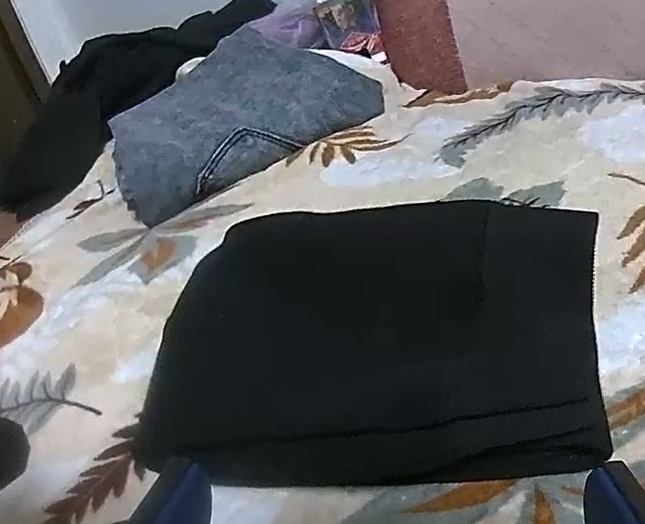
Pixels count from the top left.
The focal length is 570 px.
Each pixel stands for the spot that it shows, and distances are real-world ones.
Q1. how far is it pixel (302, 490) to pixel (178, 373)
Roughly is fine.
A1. ~8 cm

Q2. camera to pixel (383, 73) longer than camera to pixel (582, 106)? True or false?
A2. true

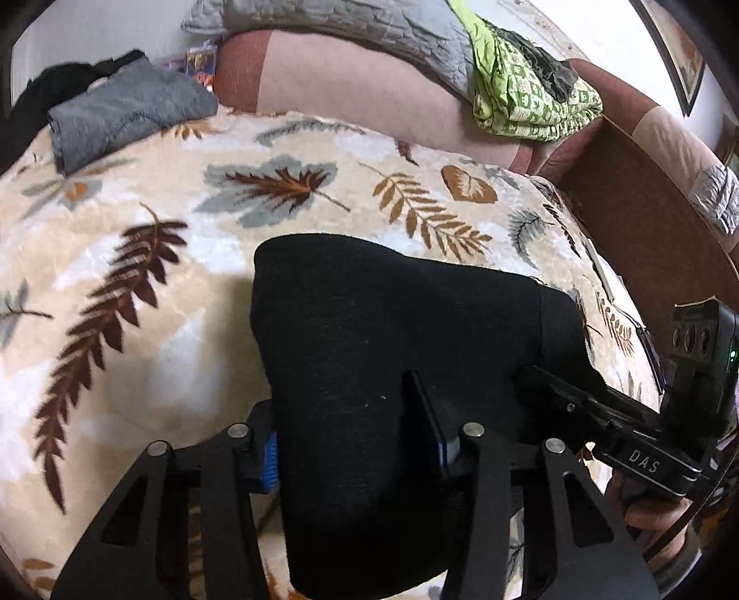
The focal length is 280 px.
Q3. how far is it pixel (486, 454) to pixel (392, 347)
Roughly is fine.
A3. ~6 cm

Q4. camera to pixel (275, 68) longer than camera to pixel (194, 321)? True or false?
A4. true

